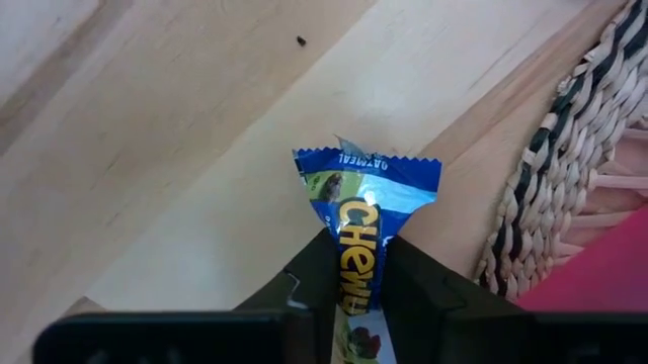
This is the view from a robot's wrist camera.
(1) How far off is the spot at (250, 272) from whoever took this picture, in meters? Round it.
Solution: 0.12 m.
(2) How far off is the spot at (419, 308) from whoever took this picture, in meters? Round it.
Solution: 0.07 m.
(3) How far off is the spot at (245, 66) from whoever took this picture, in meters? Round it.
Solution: 0.09 m.
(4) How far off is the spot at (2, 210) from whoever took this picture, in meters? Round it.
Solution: 0.10 m.
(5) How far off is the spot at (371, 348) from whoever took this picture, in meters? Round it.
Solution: 0.10 m.
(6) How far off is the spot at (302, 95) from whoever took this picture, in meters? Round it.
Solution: 0.10 m.
